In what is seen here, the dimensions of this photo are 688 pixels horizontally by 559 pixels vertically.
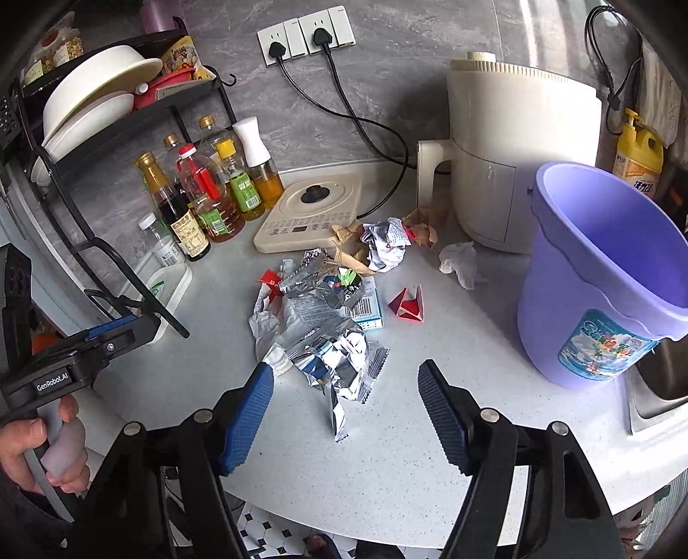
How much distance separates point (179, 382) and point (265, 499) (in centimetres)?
19.9

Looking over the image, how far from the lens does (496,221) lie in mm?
285

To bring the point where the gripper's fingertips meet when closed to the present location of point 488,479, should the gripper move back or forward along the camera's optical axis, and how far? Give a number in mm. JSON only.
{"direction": "back", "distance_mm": 83}

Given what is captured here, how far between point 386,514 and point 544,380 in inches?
7.79

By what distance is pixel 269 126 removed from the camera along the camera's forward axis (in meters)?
0.465

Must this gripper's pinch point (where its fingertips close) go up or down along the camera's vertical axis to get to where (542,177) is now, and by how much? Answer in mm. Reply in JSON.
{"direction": "up", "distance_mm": 128}

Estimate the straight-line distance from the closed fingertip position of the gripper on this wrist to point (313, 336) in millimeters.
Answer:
133

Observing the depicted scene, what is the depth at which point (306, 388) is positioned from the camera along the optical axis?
0.864 feet

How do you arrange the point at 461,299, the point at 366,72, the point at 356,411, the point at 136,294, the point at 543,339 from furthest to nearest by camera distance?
the point at 136,294 > the point at 366,72 > the point at 461,299 > the point at 356,411 > the point at 543,339

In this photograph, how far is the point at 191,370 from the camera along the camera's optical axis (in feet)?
1.007

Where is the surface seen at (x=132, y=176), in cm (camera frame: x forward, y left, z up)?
(38.0, 44.6, 24.9)

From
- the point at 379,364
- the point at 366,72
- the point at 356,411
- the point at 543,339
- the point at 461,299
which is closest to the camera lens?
the point at 543,339

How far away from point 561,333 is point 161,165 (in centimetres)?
72.3

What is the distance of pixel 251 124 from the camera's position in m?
0.405

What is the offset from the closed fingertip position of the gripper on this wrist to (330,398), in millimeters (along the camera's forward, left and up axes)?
(112, 14, -63)

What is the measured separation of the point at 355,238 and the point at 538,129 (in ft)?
0.914

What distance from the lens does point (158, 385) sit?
0.298m

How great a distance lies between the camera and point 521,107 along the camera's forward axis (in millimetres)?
169

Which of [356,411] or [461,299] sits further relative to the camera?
[461,299]

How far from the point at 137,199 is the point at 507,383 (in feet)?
2.280

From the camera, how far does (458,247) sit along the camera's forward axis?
325 mm

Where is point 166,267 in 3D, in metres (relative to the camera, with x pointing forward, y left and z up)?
(0.462, 0.374, 0.057)

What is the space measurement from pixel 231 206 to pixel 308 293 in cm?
30.2

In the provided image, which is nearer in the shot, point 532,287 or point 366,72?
point 532,287

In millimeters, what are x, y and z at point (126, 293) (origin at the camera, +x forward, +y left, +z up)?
(402, 441, 2)

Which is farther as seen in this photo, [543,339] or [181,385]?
[181,385]

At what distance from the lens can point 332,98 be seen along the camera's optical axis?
0.400 meters
